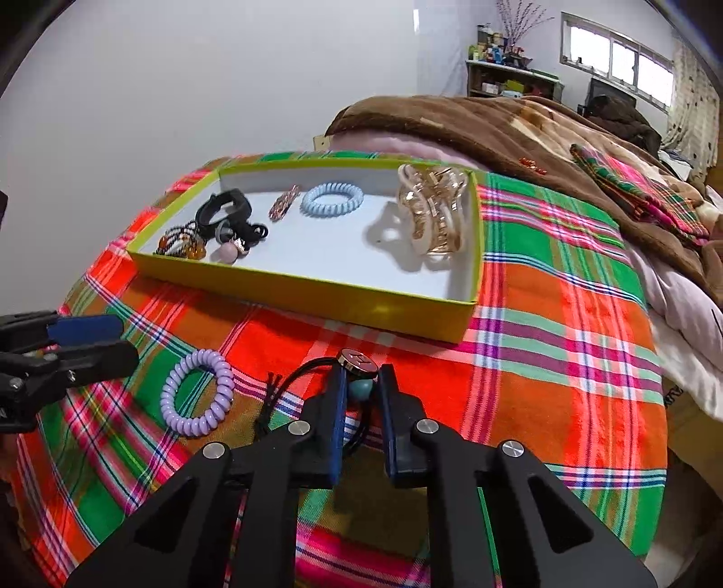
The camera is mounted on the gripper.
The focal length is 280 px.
what is distance of the surface at (415, 383) to the camera
Roughly is fine.
=> 5 inches or so.
what is distance of the surface at (515, 394) to the camera
Roughly is fine.
=> 4 inches or so.
what is distance of the surface at (459, 324) to the camera
Roughly is fine.
=> 5 inches or so.
what is distance of the surface at (494, 322) to the camera
Roughly is fine.
=> 6 inches or so.
what is distance of the surface at (361, 139) to the camera
Roughly is fine.
=> 17 inches or so.
what is distance of the surface at (517, 194) to the camera
Roughly is fine.
=> 9 inches or so.
